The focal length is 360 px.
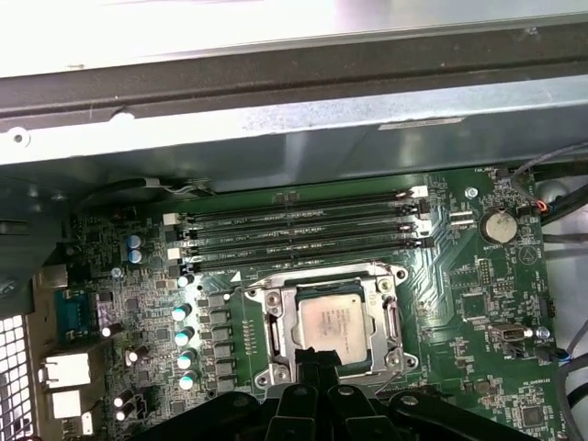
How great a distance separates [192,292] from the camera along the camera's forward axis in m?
0.226

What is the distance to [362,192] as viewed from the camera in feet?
0.752

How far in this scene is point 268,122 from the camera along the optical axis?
3.18 inches

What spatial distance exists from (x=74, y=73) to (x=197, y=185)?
132 mm

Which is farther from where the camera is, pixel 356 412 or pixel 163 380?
pixel 163 380

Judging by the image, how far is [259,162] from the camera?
0.169 m

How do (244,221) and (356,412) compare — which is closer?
(356,412)

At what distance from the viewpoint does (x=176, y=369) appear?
0.224 metres

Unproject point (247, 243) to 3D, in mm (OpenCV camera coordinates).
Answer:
(-29, 11, 226)

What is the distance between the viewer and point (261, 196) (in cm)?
22.8

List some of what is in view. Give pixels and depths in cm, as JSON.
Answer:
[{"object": "cpu cover", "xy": [282, 318], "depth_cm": 22.0}, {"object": "case wall", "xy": [275, 118], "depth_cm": 8.1}]

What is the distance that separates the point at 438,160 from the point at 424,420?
0.142m

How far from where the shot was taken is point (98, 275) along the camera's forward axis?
0.224 metres

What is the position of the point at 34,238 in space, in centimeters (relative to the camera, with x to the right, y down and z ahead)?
(-11.7, 0.6, 16.2)

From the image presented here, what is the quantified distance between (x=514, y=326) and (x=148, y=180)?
0.229 metres

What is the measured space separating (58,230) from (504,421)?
0.285m

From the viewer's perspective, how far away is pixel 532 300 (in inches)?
9.14

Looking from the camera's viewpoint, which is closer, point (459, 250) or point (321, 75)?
point (321, 75)
